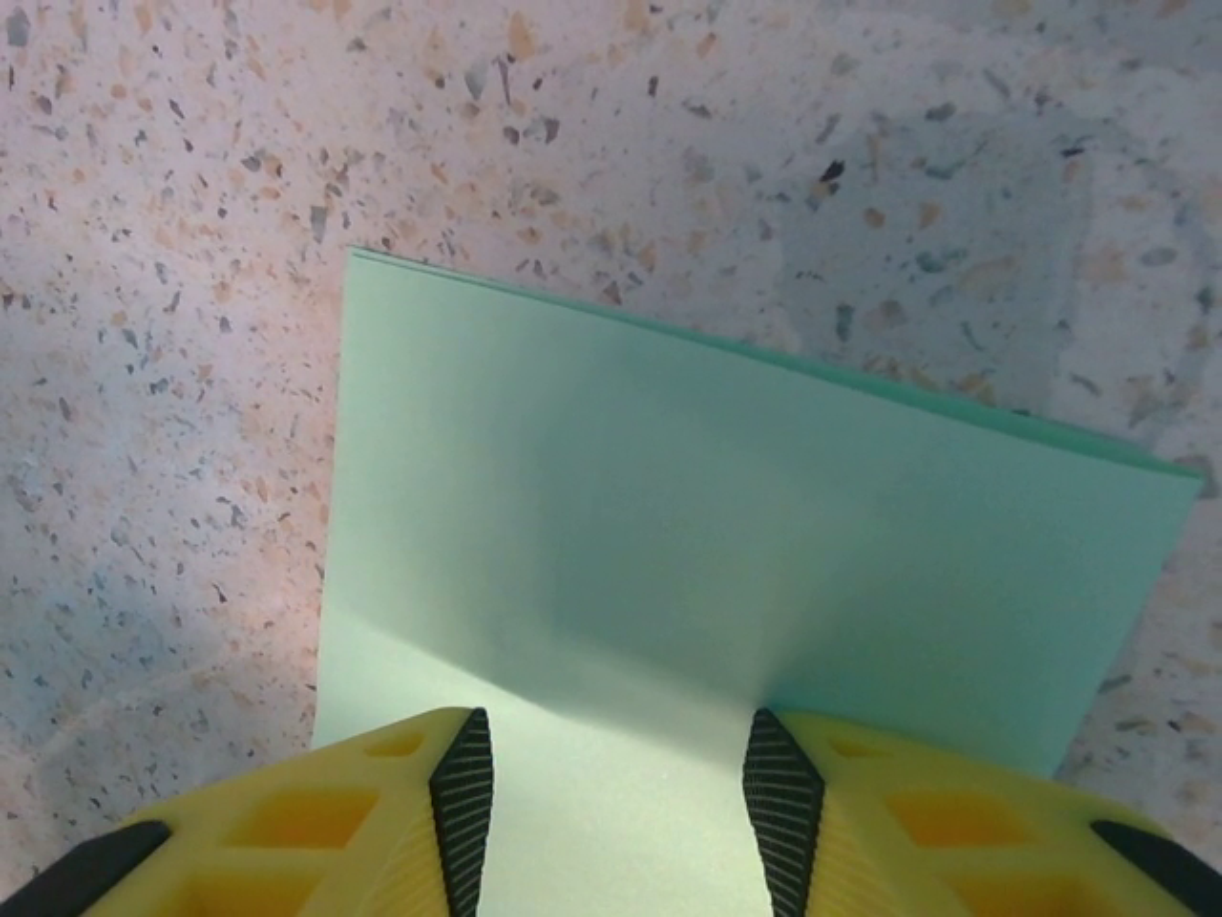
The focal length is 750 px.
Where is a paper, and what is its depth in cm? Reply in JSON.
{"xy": [617, 533], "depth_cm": 9.2}
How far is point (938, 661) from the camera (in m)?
0.08
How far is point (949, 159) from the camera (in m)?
0.07
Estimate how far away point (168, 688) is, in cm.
13.0
